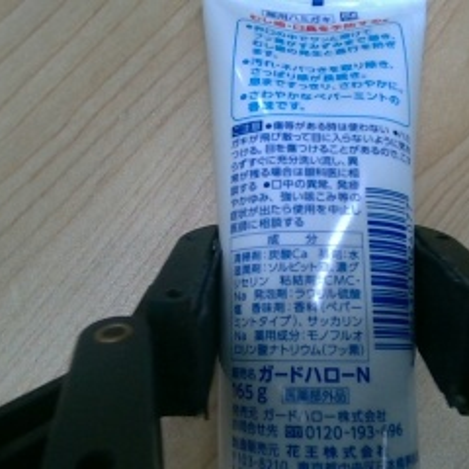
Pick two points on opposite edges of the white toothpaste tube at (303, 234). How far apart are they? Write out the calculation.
Actual size ≈ 3.6 cm
Endpoints: (221, 234), (411, 234)
Size in the image = 411 − 221 = 190 px
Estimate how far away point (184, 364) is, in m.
0.069
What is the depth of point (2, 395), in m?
0.106
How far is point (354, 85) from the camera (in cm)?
9.7
